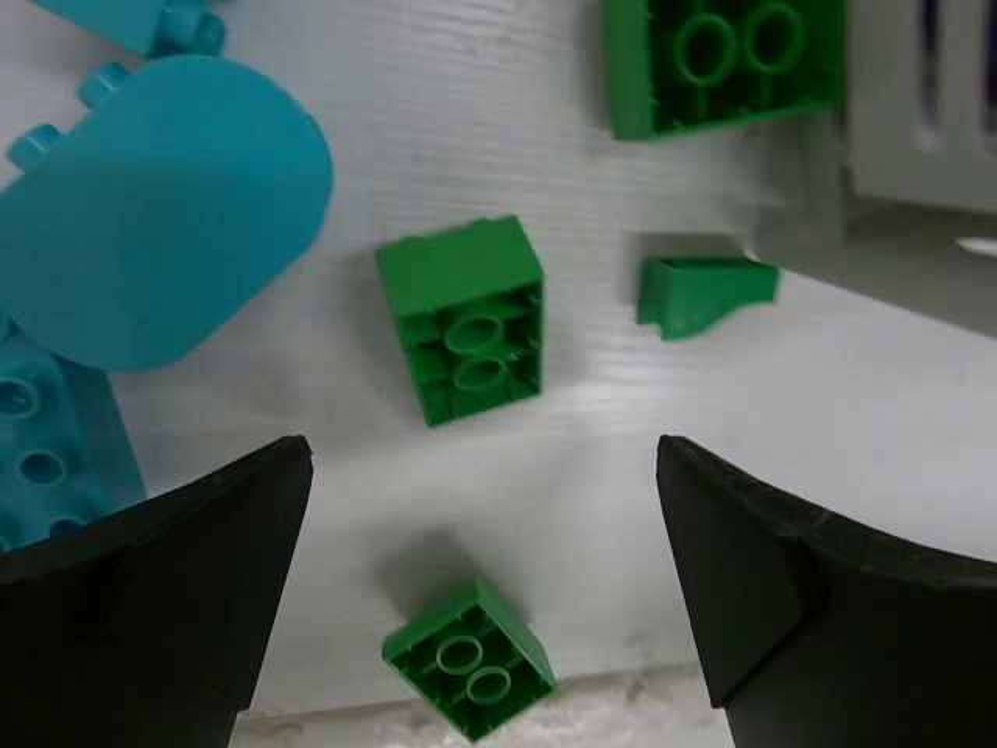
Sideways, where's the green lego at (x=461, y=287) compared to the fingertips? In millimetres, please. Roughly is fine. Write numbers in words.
Left: two millimetres.
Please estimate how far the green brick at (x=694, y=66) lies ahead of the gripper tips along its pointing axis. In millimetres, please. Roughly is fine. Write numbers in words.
Fifty-five millimetres.
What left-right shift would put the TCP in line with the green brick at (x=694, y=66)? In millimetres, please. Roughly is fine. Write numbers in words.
Right: forty-eight millimetres.
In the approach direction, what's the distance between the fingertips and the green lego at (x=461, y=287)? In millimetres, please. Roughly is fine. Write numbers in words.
Ten millimetres.
